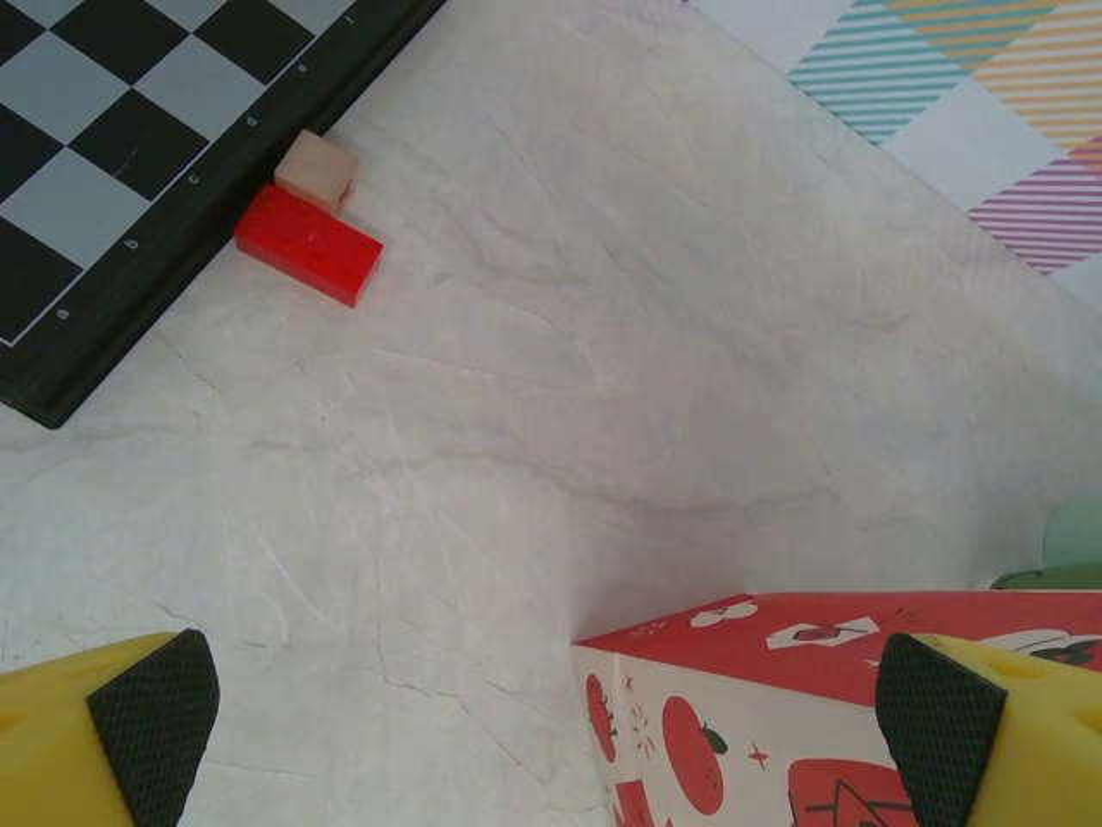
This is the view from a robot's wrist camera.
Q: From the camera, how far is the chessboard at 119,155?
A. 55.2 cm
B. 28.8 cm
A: B
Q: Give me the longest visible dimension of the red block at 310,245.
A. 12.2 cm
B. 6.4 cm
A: B
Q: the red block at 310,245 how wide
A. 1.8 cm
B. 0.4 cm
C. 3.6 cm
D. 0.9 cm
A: C
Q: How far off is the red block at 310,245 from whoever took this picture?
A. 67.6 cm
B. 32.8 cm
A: B
